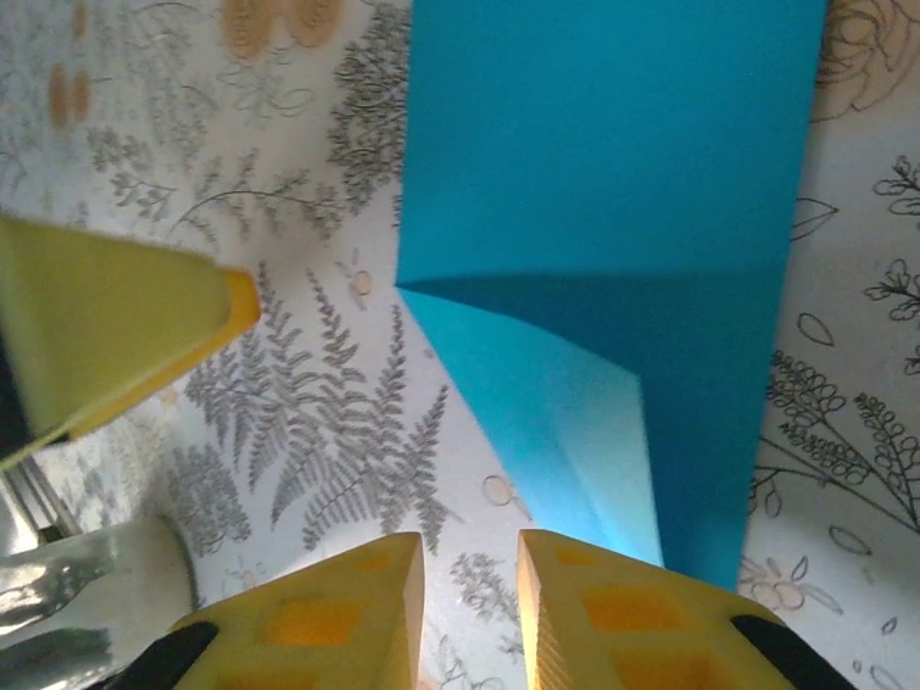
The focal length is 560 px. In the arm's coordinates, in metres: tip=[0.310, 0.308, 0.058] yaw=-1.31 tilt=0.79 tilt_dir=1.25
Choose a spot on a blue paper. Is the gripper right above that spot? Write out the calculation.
Blue paper: pixel (605, 150)
Where the gripper would land: (593, 495)
Gap right in the picture ≈ 0.005 m
Gap up in the picture ≈ 0.074 m
Picture right, in the arm's axes = (cos(yaw), sin(yaw)) = (cos(-1.31), sin(-1.31)) = (0.258, -0.966)
Picture up, in the arm's axes = (-sin(yaw), cos(yaw)) = (0.966, 0.258)
Move = gap right × picture right + gap up × picture up = 0.005 × (0.258, -0.966) + 0.074 × (0.966, 0.258) = (0.073, 0.014) m
Target = tip + move = (0.310, 0.308) + (0.073, 0.014) = (0.383, 0.322) m
Length of the move = √(0.073² + 0.014²) = 0.074 m
Lined up (within 0.02 m)? 0.074 ≥ 0.02, so no
